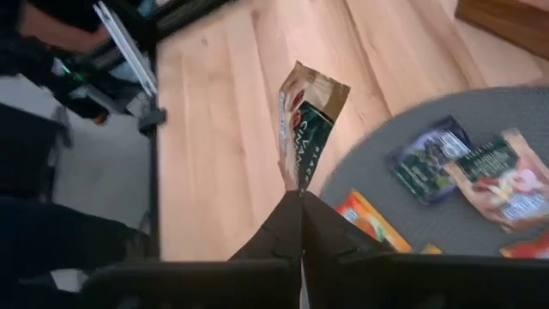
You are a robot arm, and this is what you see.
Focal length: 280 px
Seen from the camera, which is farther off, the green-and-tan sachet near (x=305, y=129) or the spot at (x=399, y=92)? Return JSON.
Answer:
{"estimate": "spot at (x=399, y=92)"}
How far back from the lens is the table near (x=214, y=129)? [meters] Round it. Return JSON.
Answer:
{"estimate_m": 0.40}
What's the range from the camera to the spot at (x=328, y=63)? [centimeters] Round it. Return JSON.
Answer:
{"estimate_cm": 36}
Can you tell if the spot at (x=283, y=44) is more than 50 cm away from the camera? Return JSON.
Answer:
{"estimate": false}
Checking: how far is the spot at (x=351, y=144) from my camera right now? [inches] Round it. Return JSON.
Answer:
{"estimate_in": 12}
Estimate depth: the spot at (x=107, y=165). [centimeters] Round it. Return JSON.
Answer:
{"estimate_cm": 175}
